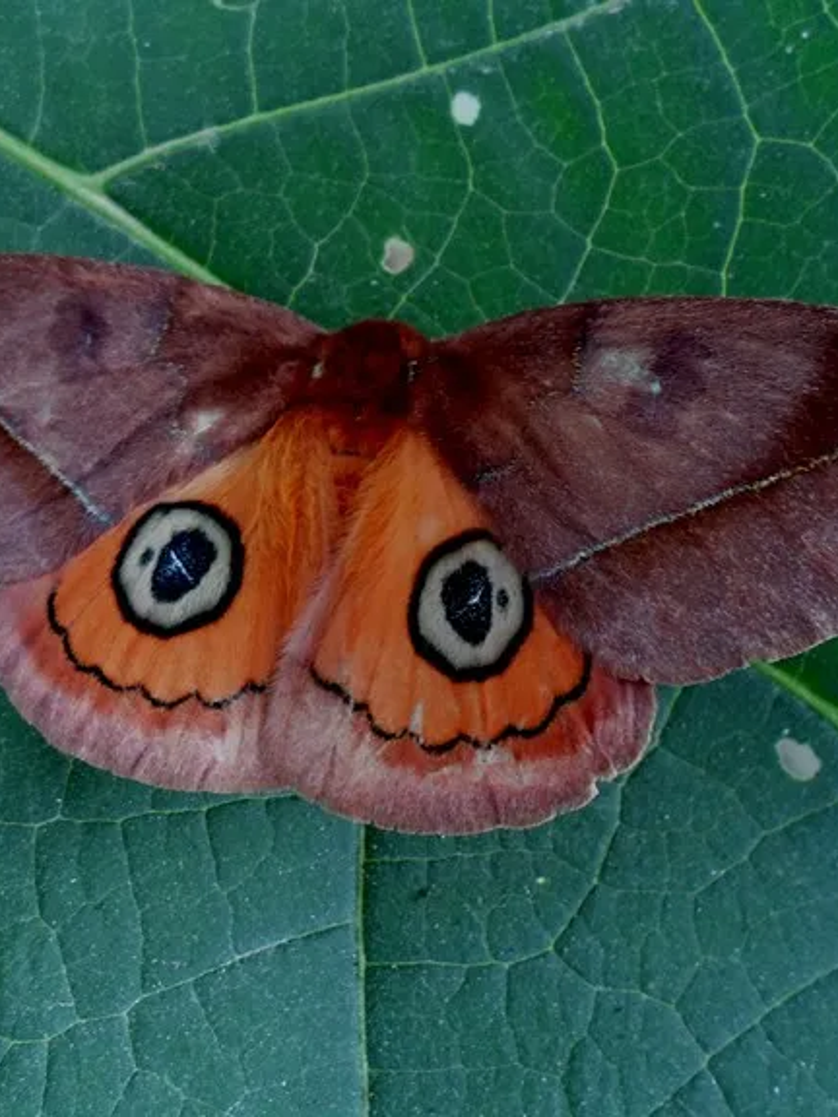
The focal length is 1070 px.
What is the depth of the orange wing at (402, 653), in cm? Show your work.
Edges: (367, 467), (636, 764)
Real size ≈ 3.1 cm
Apparent size = √((636 - 367)² + (764 - 467)²) = 401 px
Depth = focal length · real size / apparent size = 1070 · 3.1 / 401 = 8.3 cm
